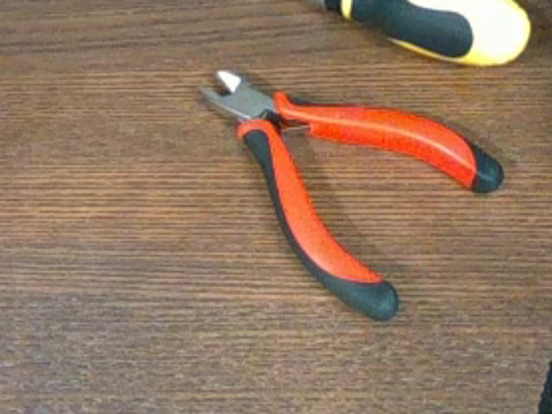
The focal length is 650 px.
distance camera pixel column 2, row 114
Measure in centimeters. 25.3 centimeters
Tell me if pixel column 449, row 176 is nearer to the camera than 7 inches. no
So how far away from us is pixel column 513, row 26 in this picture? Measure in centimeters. 22.3 centimeters
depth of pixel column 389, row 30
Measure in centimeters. 24.2 centimeters
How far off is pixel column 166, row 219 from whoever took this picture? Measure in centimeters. 22.6 centimeters
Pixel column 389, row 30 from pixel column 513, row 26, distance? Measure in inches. 1.7 inches
